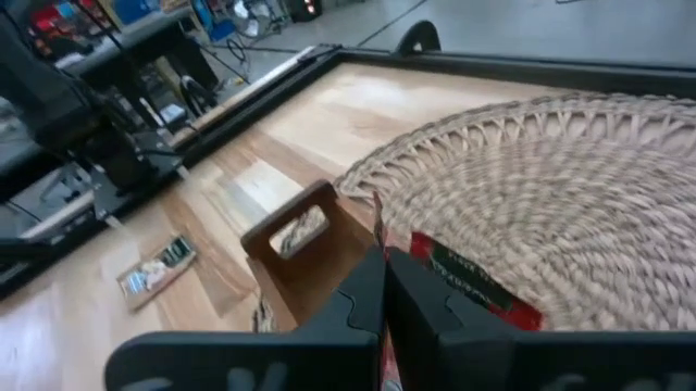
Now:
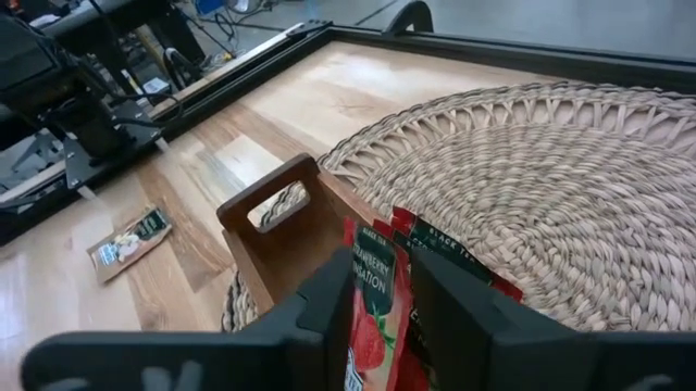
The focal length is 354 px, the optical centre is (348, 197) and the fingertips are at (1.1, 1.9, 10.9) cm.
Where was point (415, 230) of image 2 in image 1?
[433, 252]
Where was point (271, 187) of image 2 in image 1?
[292, 213]
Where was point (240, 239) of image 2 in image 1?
[263, 264]
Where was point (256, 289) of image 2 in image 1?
[280, 312]
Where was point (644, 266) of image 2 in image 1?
[669, 279]
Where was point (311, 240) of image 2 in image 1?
[330, 263]
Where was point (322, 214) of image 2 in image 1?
[340, 238]
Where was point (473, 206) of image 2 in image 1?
[490, 224]
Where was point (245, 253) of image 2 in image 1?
[268, 278]
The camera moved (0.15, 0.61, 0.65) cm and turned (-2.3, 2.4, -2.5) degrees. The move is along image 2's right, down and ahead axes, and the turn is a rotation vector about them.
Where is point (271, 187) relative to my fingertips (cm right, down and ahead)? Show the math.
Same point in image 1: (292, 213)
Lens distortion: small
With the camera's turn undone = (292, 213) rotated by (2.3, -2.4, 2.5) degrees = (276, 196)
Shift in y = 196 − 187 = 9 px, too small to triangulate
Estimated depth ≈ 21.9 cm
Right of the camera = (x − centre x) × depth / focal length = (271 − 348) × 21.9 / 354 = -4.8 cm
Down from the camera = (y − centre y) × depth / focal length = (187 − 197) × 21.9 / 354 = -0.6 cm
Offset = (right, down, depth) − fingertips = (-4.8, -0.6, 21.9) − (1.1, 1.9, 10.9) = (-5.9, -2.5, 11.0) cm
Would the fingertips close on that exact spot? no
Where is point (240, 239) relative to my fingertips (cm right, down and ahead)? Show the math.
Same point in image 1: (263, 264)
Lens distortion: small
With the camera's turn undone = (263, 264) rotated by (2.3, -2.4, 2.5) degrees = (245, 246)
Shift in y = 246 − 239 = 7 px, too small to triangulate
Estimated depth ≈ 21.8 cm
Right of the camera = (x − centre x) × depth / focal length = (240 − 348) × 21.8 / 354 = -6.7 cm
Down from the camera = (y − centre y) × depth / focal length = (239 − 197) × 21.8 / 354 = 2.6 cm
Offset = (right, down, depth) − fingertips = (-6.7, 2.6, 21.8) − (1.1, 1.9, 10.9) = (-7.8, 0.7, 10.9) cm
Would the fingertips close on that exact spot? no
